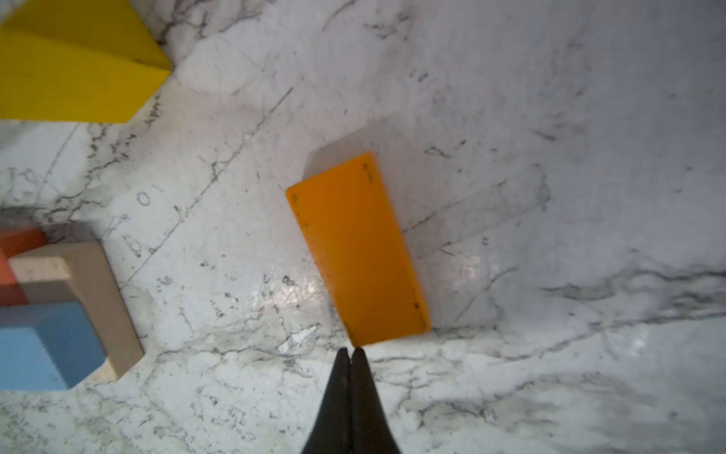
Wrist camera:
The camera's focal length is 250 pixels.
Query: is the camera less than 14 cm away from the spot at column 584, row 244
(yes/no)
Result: yes
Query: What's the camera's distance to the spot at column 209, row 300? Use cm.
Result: 11.2
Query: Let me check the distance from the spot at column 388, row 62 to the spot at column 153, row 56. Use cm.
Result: 7.3
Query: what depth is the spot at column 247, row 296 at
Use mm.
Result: 108
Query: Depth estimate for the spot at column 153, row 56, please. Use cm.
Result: 7.9
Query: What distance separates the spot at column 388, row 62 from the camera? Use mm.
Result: 76
